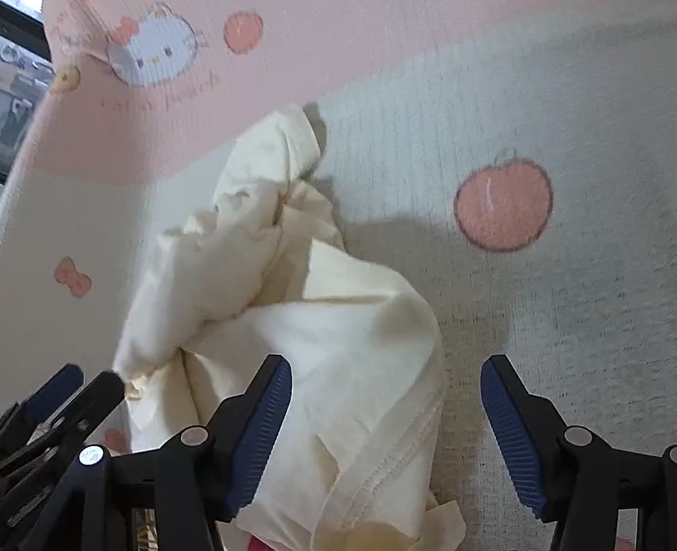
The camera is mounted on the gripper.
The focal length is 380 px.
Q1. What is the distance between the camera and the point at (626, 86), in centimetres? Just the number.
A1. 16.0

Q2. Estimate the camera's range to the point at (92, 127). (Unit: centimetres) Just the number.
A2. 44.2

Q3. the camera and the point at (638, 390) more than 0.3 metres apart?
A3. No.

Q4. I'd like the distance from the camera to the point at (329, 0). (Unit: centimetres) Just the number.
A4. 35.6

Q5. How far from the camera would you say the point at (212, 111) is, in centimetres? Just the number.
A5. 45.3

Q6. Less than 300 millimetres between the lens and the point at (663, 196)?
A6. Yes.

